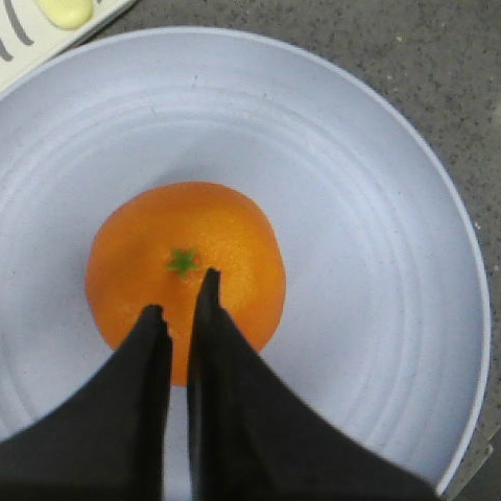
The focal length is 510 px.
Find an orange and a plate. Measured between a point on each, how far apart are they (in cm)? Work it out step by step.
Orange: pixel (153, 249), depth ≈ 16.8 cm
Plate: pixel (381, 339), depth ≈ 22.3 cm
Offset in the image plane ≈ 10.3 cm
Depth offset = 22.3 - 16.8 = 5.5 cm
Straight-line distance = sqrt(offset in the image plane^2 + depth offset^2) = sqrt(10.3^2 + 5.5^2) = 11.7 cm
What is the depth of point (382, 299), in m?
0.22
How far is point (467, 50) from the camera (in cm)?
26.1
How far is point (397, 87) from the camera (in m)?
0.25
